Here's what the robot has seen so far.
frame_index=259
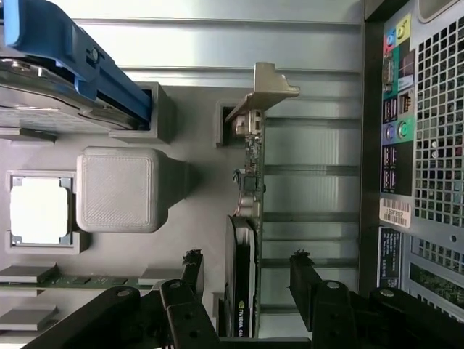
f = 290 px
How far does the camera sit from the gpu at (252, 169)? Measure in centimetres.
17 cm.
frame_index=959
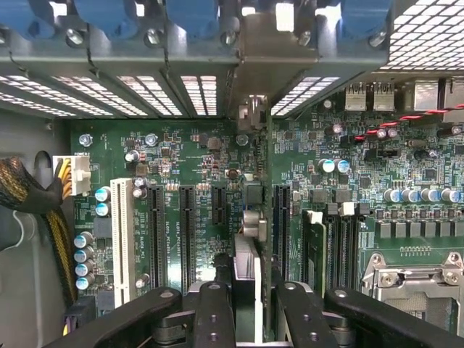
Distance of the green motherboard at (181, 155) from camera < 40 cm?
Yep.
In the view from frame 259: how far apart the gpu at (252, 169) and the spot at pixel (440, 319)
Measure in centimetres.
11 cm.
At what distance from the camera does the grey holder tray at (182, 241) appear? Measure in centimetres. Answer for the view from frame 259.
23 cm.
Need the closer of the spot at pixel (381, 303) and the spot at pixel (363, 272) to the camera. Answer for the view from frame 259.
The spot at pixel (381, 303).
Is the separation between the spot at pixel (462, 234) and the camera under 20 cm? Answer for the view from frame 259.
Yep.
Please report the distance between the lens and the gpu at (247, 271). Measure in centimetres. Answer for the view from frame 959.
12 cm.
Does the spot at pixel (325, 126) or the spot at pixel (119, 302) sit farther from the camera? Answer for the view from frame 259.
The spot at pixel (325, 126).
